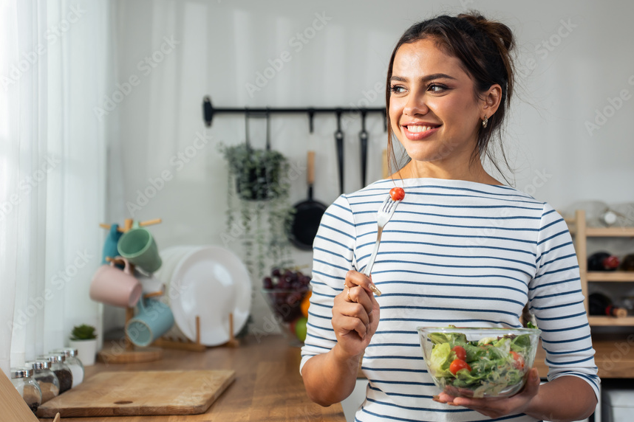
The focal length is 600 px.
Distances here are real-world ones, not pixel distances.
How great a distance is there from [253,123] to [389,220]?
4.00 feet

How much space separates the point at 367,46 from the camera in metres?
1.95

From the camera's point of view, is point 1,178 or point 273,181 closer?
point 1,178

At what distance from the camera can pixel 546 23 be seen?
1.93 metres

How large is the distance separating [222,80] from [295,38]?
0.91 ft

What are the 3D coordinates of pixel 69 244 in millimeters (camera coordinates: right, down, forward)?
(-585, 79, 1425)

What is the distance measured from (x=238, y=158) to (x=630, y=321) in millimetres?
1238

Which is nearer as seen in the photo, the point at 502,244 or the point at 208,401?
the point at 502,244

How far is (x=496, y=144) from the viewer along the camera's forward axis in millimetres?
1586

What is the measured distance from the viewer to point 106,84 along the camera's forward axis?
1757 mm

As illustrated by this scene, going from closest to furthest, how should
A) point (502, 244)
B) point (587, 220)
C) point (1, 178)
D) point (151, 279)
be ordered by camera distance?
1. point (502, 244)
2. point (1, 178)
3. point (151, 279)
4. point (587, 220)

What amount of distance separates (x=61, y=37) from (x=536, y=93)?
1.43 m

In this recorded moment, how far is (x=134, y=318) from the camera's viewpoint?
1.55 metres

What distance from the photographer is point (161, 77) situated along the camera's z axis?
194 cm

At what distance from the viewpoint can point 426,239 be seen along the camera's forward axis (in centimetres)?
79

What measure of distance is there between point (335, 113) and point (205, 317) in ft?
2.53

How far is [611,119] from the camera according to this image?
1926 millimetres

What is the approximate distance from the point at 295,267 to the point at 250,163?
14.3 inches

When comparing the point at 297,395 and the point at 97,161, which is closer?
the point at 297,395

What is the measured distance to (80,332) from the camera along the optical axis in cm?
145

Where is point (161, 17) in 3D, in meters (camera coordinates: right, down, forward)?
(-0.50, -0.63, 1.94)

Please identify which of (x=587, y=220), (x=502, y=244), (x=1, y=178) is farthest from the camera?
(x=587, y=220)

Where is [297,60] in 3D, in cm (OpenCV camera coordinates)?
(-6, -49, 196)
